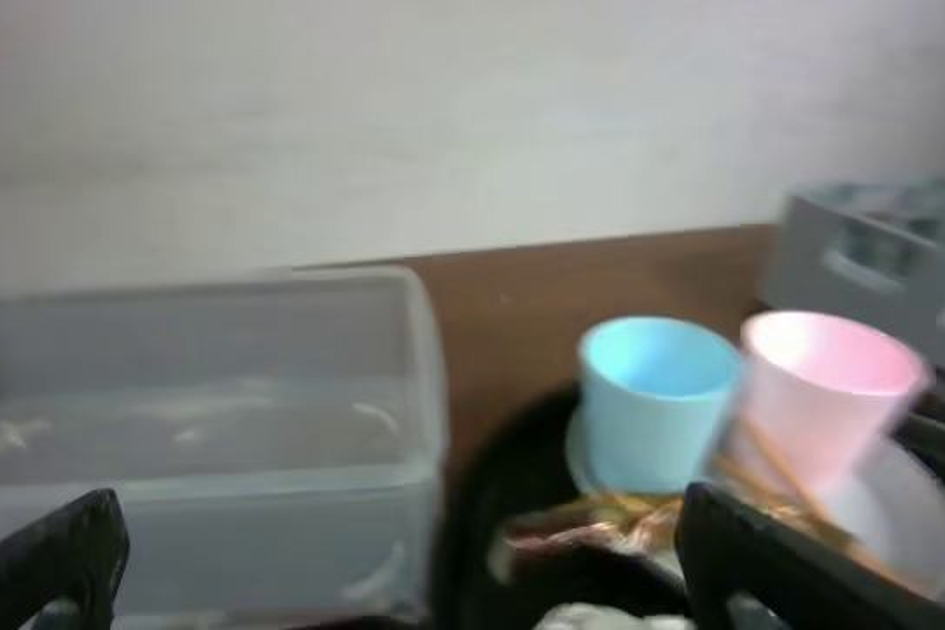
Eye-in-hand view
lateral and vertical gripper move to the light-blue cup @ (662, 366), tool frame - 5.8 in right, 3.8 in down
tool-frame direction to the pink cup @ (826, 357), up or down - down
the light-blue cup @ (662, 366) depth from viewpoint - 12.7 in
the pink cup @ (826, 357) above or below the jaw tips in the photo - above
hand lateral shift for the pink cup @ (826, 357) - 9.6 in right
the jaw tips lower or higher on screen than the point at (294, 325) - lower
